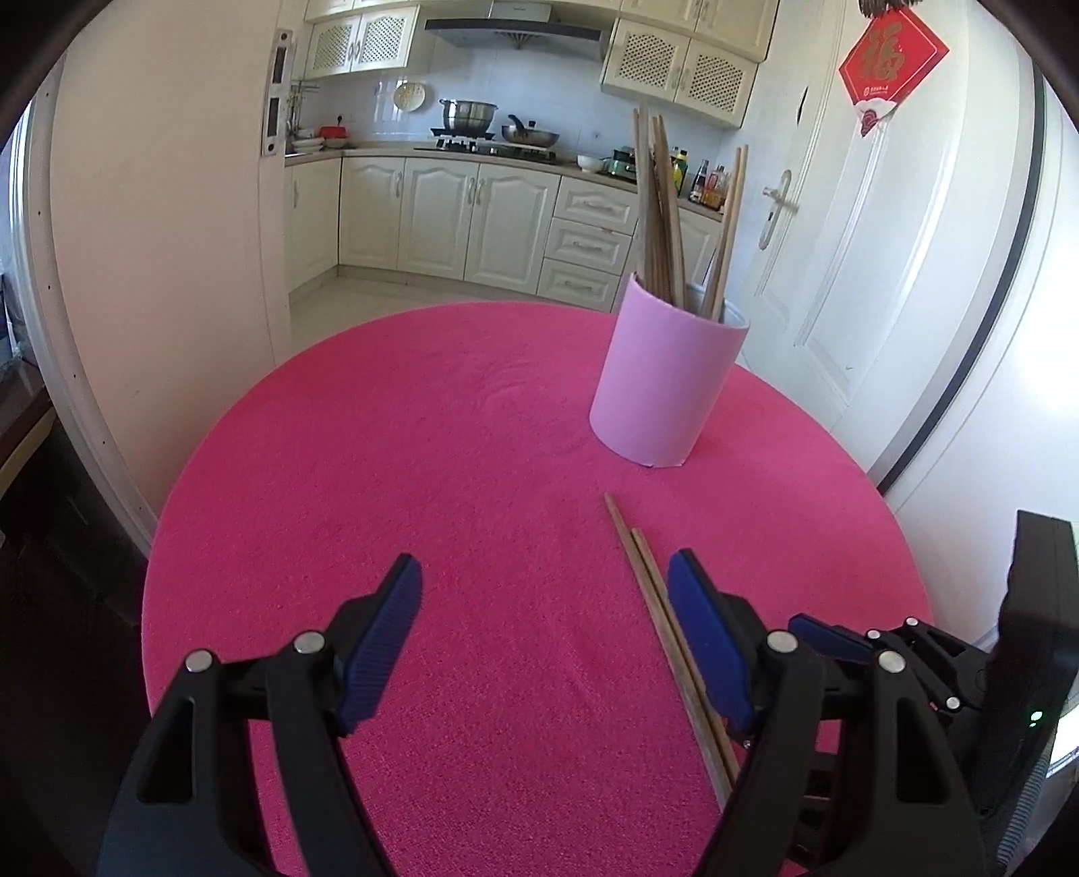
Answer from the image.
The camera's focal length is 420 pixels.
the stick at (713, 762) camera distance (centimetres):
13.3
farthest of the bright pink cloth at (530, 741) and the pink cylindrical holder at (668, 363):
pink cylindrical holder
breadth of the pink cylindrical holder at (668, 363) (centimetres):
7.6
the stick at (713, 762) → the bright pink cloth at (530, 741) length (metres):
0.082
